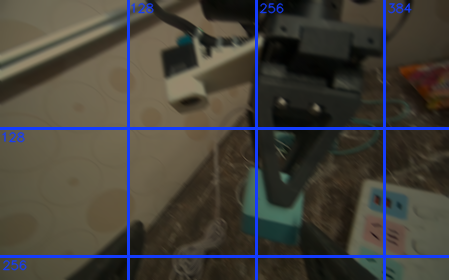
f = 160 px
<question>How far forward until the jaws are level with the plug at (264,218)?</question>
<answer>1.2 centimetres</answer>
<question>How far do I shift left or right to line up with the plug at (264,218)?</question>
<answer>right: 3.0 centimetres</answer>
